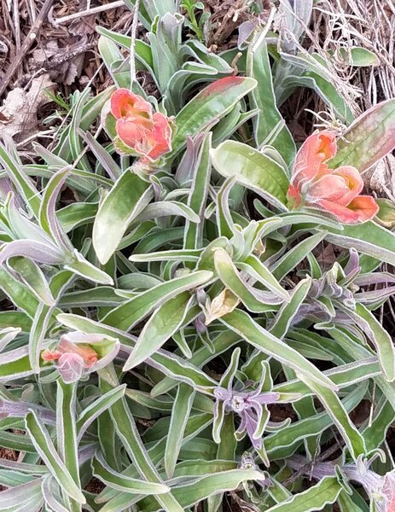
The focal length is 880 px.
How do the narrow lance-shaped leaf at (267, 104) and the purple-tinged leaf at (51, 211) compare, which is closer to the camera?
1: the purple-tinged leaf
2: the narrow lance-shaped leaf
=> 1
How do point (36, 87) and the orange-red flower at (328, 183) compare, which is closer to the camera?
1: point (36, 87)
2: the orange-red flower at (328, 183)
=> 2
What's the camera depth reading for the green leaf at (159, 359)?
1: 18 cm
2: 9 cm
3: 33 cm
=> 3
Camera-to-small purple flower at (247, 410) range?
1: 23 cm
2: 34 cm
3: 15 cm
4: 51 cm
=> 2
i need the depth for point (252, 163)
1: 49 cm
2: 33 cm
=> 2
How far apart, point to point, are the narrow lance-shaped leaf at (267, 104) and the orange-red flower at (328, 183)?
1: 8 cm
2: 13 cm
=> 1
Range to point (173, 312)?
1: 19 cm
2: 32 cm
=> 2
